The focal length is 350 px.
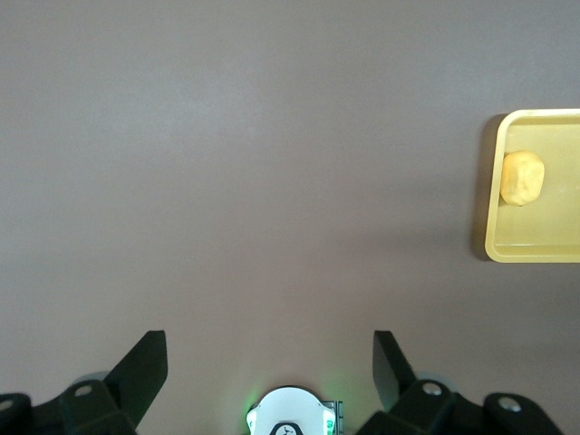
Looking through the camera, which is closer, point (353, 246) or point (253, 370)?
point (353, 246)

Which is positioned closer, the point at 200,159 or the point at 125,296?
the point at 200,159

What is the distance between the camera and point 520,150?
597mm

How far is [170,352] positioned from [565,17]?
0.92 meters

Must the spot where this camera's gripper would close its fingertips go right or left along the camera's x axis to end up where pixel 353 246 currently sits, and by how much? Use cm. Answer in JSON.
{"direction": "right", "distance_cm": 12.4}

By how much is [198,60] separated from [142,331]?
537mm

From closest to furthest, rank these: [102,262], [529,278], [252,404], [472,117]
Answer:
1. [472,117]
2. [529,278]
3. [102,262]
4. [252,404]

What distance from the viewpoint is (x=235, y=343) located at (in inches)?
28.07

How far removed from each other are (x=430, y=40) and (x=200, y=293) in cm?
60.9

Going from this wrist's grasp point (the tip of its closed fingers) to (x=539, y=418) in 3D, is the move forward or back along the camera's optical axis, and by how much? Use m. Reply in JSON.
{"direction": "back", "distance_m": 0.074}

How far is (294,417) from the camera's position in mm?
706

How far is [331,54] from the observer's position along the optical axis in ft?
1.91

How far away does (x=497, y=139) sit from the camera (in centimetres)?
58.0

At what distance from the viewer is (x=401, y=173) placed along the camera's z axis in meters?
0.62

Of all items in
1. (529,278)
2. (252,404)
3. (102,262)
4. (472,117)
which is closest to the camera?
(472,117)

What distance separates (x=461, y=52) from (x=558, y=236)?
37.1 centimetres

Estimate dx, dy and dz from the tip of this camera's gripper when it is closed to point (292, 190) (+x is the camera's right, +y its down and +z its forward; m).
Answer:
(0.009, -0.118, 0.473)

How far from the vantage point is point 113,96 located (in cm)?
61.5

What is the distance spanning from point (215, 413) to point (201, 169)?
1.723 feet

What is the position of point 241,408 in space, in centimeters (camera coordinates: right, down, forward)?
(-11.0, 40.1, 74.8)

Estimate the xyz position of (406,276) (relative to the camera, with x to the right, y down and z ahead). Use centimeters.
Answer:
(21.4, 10.4, 66.0)

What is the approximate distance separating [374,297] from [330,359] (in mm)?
160

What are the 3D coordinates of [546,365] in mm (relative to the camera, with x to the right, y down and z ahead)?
(498, 283, 682)

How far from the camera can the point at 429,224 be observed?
0.64 meters

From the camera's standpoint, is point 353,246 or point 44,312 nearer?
point 353,246

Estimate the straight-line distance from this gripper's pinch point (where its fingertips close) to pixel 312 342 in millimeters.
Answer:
569

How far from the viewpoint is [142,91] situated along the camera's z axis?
611 mm
